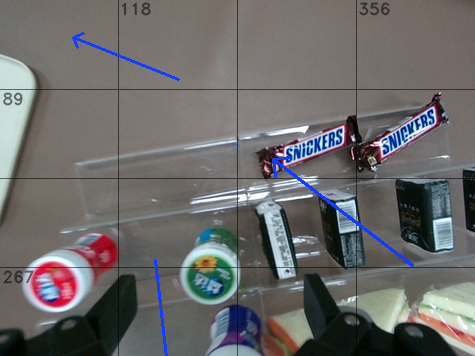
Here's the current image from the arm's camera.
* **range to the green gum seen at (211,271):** 26 centimeters.
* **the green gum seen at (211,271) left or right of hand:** Left.
